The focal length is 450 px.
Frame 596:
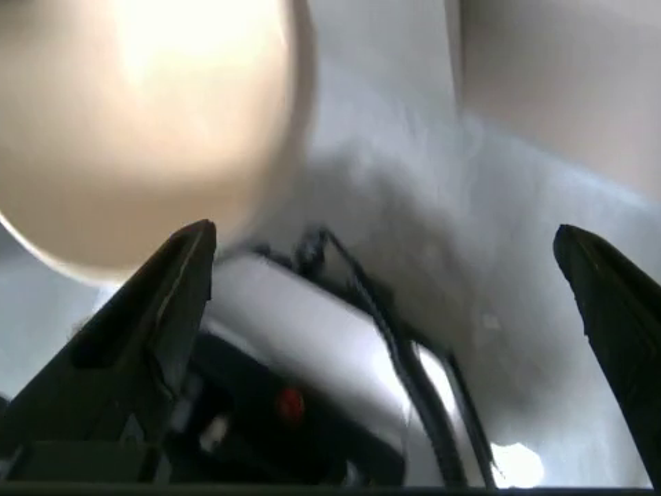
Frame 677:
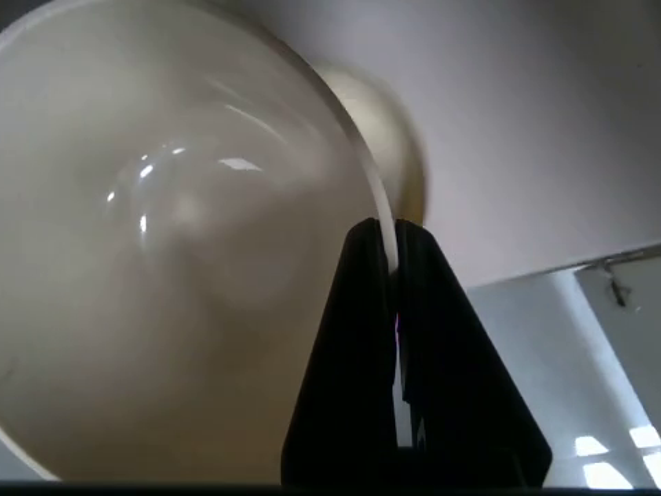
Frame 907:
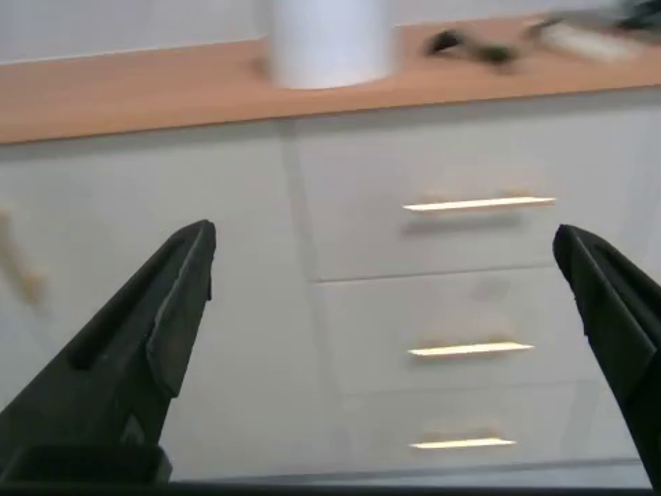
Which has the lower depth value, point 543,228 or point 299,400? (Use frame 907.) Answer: point 543,228
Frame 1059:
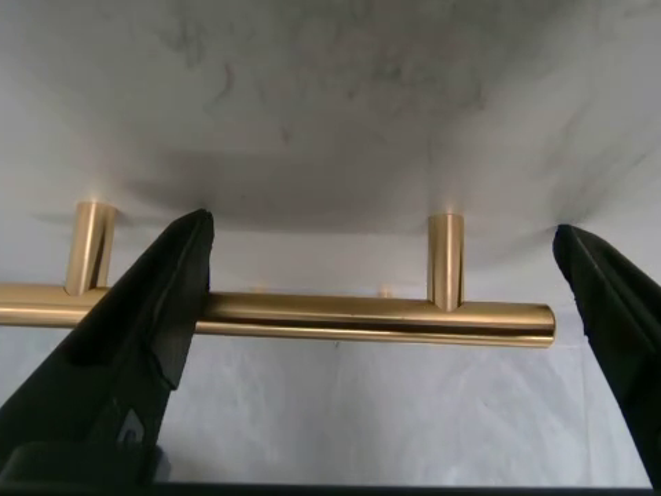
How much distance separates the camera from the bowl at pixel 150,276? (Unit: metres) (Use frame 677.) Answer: 0.198
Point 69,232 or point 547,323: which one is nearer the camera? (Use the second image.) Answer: point 69,232
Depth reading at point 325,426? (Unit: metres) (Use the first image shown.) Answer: 0.468
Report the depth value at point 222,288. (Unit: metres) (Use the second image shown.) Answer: 0.197
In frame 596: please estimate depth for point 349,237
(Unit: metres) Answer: 0.662
